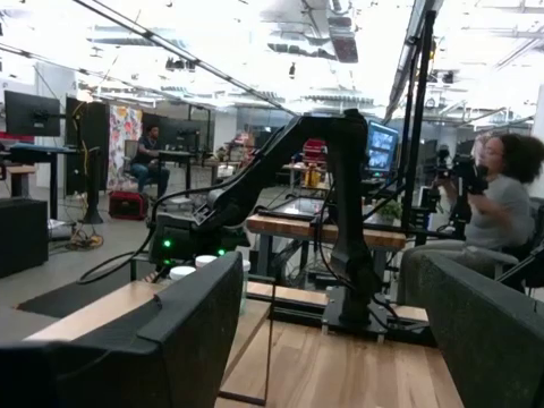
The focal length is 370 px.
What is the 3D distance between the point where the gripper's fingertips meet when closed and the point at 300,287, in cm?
237.4

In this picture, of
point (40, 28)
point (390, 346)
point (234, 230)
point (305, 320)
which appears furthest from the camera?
point (40, 28)

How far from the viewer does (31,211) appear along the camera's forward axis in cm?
304.0

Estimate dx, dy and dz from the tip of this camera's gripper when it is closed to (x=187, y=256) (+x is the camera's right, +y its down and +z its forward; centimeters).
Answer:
(-14.6, 6.0, 45.8)

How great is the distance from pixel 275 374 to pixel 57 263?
3202 millimetres

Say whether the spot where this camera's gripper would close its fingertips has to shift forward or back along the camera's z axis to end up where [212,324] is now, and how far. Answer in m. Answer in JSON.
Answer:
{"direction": "back", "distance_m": 0.027}

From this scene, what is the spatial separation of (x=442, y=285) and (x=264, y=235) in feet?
5.597

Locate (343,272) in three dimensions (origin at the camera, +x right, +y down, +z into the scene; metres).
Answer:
(0.138, 0.131, 0.693)

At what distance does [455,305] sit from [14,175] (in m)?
4.037

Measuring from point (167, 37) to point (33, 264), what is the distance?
3.334 metres

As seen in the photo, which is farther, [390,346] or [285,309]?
[285,309]

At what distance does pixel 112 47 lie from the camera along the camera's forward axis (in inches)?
203.30

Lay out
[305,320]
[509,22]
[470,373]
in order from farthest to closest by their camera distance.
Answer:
[509,22] > [305,320] > [470,373]

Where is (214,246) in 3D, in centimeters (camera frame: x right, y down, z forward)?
(-8.9, 6.7, 58.9)

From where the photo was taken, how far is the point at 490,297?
0.071 meters

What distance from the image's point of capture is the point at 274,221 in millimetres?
1755

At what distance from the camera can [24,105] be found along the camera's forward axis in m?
3.603

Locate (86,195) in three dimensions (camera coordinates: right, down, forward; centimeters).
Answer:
(-199.2, -9.1, 414.3)

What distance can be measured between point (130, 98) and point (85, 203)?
184.5 cm

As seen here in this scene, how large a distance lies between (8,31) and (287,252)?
4.744 m

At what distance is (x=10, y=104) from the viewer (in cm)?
349.8

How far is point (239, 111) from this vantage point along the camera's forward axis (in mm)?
5244

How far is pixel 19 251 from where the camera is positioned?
9.712ft

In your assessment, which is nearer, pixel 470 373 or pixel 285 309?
pixel 470 373

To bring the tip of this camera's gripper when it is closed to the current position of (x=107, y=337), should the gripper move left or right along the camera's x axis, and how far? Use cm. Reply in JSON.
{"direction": "left", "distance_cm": 4.7}

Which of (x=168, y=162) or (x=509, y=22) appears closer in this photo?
(x=509, y=22)

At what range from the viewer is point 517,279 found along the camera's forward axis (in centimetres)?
61.8
